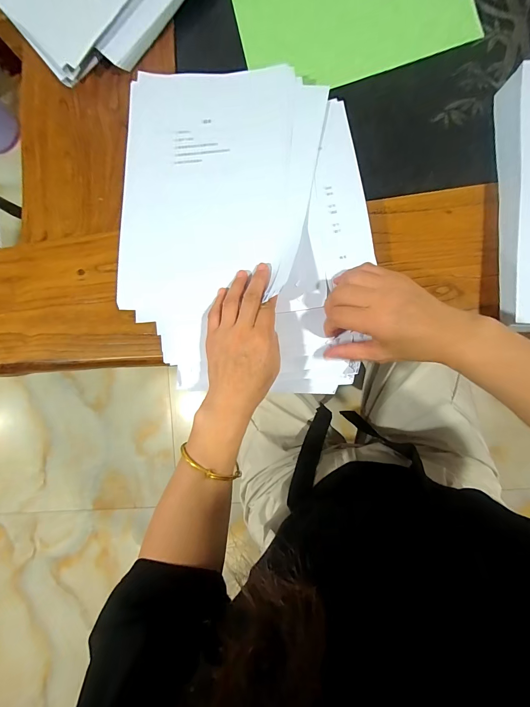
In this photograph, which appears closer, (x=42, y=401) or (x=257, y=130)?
(x=257, y=130)

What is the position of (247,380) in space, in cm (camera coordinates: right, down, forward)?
(-1.8, 2.7, 31.1)

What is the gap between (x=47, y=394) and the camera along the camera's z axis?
4.112ft

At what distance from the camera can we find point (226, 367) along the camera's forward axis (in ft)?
1.052

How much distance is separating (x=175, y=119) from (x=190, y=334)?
28.1cm

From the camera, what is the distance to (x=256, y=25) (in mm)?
438

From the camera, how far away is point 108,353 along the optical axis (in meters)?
0.434

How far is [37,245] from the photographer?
455mm

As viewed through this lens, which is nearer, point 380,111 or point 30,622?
point 380,111

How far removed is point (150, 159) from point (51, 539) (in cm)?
142.1

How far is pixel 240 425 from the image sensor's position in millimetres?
310

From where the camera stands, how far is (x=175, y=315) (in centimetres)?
38.3

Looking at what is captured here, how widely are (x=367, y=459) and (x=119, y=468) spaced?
3.585 ft

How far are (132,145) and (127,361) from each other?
0.283 meters

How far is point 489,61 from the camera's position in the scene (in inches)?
15.55

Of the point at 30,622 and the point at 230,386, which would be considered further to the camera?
the point at 30,622

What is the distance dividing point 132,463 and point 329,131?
1.220 meters

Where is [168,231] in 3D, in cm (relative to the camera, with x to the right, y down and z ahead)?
(-12.4, -15.7, 39.5)

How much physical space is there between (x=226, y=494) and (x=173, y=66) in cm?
58.4

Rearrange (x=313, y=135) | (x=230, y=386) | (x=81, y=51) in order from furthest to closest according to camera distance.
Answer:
1. (x=81, y=51)
2. (x=313, y=135)
3. (x=230, y=386)

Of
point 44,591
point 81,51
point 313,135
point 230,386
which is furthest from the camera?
point 44,591

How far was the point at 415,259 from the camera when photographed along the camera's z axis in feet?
1.218

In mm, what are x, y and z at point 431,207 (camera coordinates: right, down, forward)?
(202, -177, 373)
